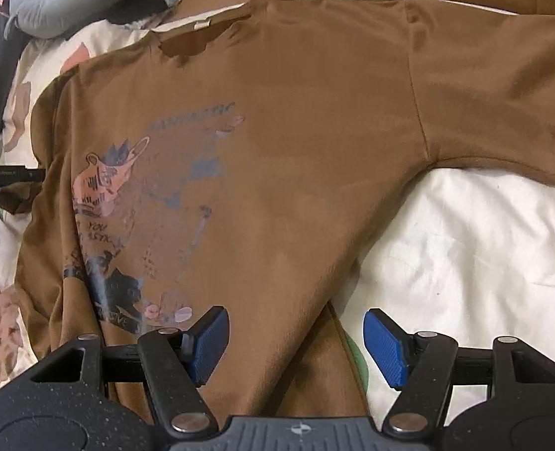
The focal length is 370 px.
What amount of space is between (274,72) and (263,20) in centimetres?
11.3

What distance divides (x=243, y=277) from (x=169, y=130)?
0.207 meters

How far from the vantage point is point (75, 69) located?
517 mm

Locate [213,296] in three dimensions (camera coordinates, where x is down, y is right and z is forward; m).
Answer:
(0.056, -0.051, 0.289)

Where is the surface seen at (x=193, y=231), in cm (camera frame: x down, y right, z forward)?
(0.5, -7.5, 32.5)

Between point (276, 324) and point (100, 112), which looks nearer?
point (276, 324)

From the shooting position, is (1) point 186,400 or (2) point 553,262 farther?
(2) point 553,262

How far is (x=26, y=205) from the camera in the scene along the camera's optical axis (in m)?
0.451

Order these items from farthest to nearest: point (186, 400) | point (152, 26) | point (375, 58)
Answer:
point (152, 26) → point (375, 58) → point (186, 400)

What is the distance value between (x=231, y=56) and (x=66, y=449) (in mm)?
439

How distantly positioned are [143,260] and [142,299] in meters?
0.039

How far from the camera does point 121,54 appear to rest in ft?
1.661

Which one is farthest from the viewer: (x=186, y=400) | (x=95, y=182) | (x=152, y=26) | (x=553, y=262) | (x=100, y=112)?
(x=152, y=26)

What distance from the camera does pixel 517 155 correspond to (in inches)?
9.29

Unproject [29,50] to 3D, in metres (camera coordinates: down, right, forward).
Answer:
(-0.366, -0.533, 0.590)

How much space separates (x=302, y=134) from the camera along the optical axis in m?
0.321

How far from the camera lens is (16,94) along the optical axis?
0.591 m

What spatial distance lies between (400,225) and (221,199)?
0.511 ft

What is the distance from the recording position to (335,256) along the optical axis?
0.827ft

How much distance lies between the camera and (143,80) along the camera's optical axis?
46.5 centimetres

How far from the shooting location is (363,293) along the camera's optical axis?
251 millimetres

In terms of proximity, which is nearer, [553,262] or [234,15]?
[553,262]

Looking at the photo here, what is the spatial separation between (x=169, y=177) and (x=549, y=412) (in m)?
0.365
